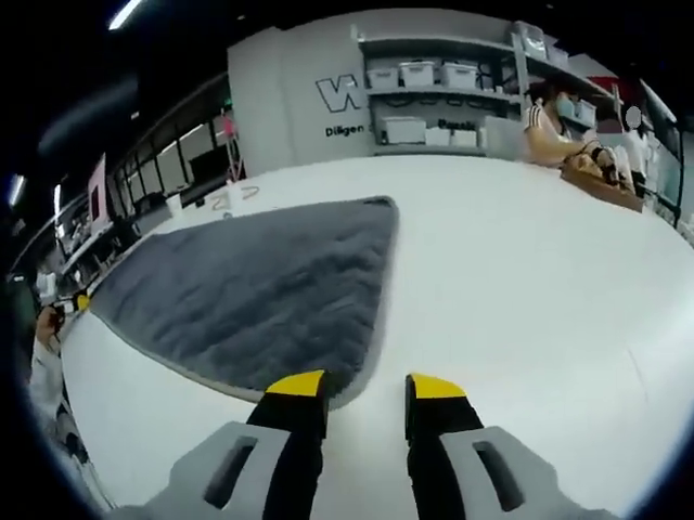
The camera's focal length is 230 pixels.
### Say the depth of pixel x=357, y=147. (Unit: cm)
237.7 cm, roughly.

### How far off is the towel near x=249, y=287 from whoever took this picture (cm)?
About 21.7 cm from the camera.

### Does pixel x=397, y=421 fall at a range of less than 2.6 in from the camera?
no

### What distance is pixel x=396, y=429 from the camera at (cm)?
9.6 cm or so.

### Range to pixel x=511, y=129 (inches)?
31.8 in from the camera.

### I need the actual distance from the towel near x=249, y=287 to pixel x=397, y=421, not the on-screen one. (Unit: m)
About 0.186 m.

